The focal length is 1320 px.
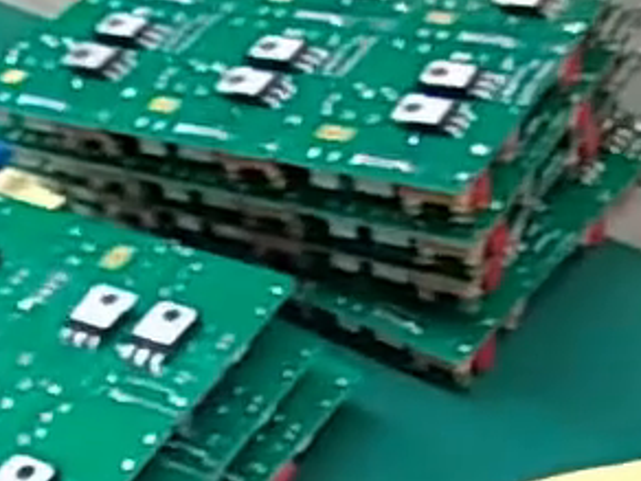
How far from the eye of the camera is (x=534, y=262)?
1.623ft

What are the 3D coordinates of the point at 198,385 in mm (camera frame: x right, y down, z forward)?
(-37, 44, 407)

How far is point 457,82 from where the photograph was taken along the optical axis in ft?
1.521

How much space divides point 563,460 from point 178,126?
0.596ft

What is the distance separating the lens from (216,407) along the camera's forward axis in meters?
0.430

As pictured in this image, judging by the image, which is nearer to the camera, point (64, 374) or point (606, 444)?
point (64, 374)

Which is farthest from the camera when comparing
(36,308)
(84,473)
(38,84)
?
(38,84)

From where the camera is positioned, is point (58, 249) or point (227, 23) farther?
point (227, 23)

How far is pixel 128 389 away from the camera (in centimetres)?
40.7

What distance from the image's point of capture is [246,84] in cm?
48.9

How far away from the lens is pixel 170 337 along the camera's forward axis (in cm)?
42.1

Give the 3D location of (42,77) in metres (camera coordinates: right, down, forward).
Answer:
(-0.106, -0.062, 0.524)

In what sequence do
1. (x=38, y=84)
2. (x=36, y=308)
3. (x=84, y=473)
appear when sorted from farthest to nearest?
(x=38, y=84) > (x=36, y=308) > (x=84, y=473)

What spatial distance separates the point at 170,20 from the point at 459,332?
0.180 meters

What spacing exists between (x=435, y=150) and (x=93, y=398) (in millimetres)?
137

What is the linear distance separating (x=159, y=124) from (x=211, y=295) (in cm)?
8.0

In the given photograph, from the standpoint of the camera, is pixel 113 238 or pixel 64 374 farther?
pixel 113 238

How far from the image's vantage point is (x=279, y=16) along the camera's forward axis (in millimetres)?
536

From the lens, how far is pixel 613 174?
530mm

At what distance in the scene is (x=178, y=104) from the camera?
1.617 ft

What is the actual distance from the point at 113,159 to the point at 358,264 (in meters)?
0.102

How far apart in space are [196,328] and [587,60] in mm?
197

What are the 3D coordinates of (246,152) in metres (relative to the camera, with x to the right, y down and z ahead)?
(-0.025, -0.030, 0.465)
